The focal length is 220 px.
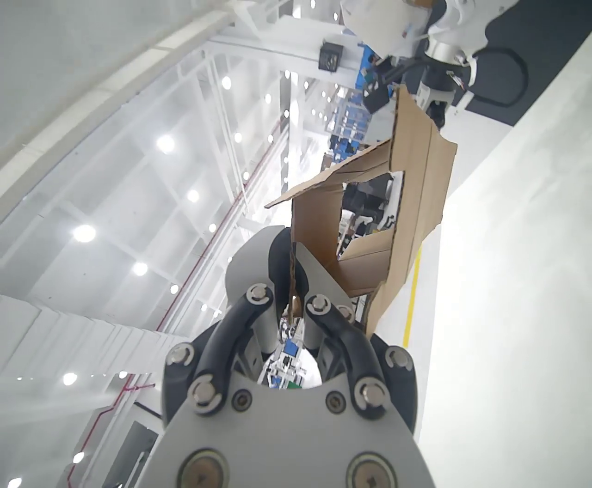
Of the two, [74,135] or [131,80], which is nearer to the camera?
[74,135]

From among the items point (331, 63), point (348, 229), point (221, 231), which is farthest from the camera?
point (221, 231)

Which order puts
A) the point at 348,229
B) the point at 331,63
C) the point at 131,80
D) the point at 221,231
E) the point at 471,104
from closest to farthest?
1. the point at 471,104
2. the point at 348,229
3. the point at 131,80
4. the point at 331,63
5. the point at 221,231

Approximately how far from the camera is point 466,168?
191.3 cm

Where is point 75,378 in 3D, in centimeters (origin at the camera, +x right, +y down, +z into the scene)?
(-573.0, 352.2, 544.4)

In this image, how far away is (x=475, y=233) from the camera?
0.48m

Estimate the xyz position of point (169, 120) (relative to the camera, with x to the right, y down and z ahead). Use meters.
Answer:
(-3.406, -3.601, 6.090)

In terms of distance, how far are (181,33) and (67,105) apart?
321.2cm

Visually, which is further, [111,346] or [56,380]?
[111,346]

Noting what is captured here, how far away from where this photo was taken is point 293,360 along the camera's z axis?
293.74 inches

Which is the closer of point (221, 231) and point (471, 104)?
point (471, 104)

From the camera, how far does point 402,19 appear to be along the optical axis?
80.3cm

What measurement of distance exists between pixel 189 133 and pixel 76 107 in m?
3.22

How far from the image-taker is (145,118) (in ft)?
17.82

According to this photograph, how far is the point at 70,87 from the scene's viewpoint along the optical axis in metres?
3.88

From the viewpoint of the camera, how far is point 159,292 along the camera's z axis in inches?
316.35

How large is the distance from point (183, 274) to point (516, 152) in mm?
9358

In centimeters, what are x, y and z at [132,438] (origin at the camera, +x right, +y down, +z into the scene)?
(-508.0, 624.0, 661.8)

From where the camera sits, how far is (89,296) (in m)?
6.05

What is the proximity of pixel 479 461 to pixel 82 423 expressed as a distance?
9574 millimetres

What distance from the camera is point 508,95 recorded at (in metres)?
0.79

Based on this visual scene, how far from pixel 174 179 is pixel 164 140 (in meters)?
1.18

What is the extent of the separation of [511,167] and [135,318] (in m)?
9.53
